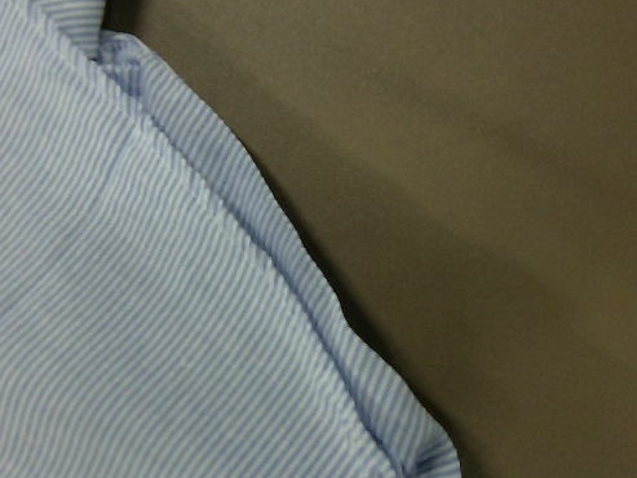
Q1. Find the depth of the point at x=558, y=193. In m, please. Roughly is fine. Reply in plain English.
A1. The point at x=558, y=193 is at a depth of 0.16 m.

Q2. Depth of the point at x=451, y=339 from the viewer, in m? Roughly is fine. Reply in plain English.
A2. The distance from the camera to the point at x=451, y=339 is 0.17 m.

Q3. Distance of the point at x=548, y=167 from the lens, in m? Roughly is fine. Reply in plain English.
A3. From where the picture was taken, the point at x=548, y=167 is about 0.16 m away.

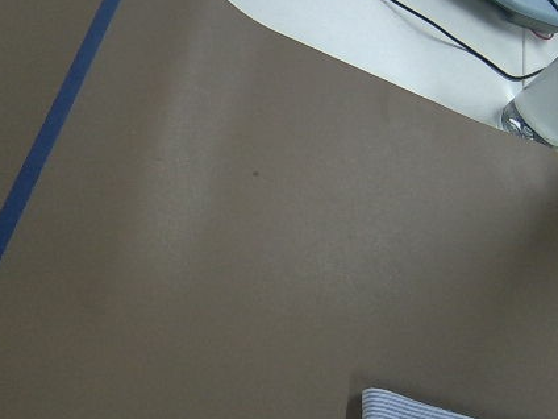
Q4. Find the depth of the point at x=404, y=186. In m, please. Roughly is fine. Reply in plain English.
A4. The point at x=404, y=186 is at a depth of 0.42 m.

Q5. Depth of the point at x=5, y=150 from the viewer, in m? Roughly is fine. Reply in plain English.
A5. The distance from the camera to the point at x=5, y=150 is 0.32 m.

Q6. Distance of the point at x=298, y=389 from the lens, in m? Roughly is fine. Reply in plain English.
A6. From where the picture was taken, the point at x=298, y=389 is about 0.33 m away.

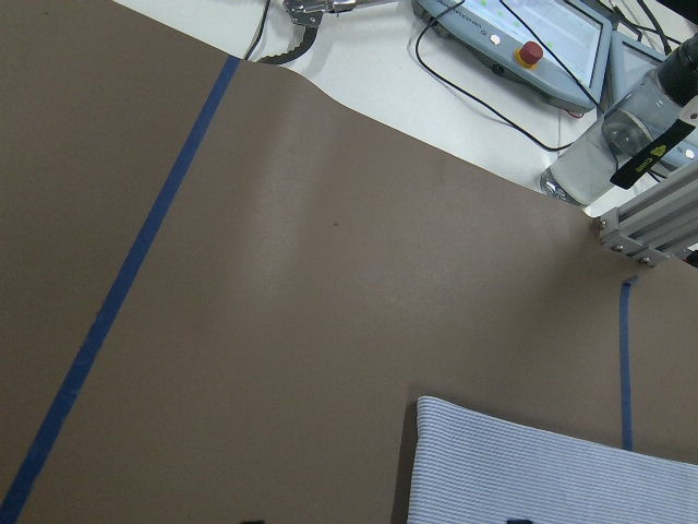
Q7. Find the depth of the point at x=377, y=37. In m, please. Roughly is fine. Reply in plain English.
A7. The point at x=377, y=37 is at a depth of 0.64 m.

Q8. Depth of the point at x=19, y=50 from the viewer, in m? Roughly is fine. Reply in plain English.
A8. The distance from the camera to the point at x=19, y=50 is 0.35 m.

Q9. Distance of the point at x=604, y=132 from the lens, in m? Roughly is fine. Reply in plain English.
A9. From where the picture was taken, the point at x=604, y=132 is about 0.54 m away.

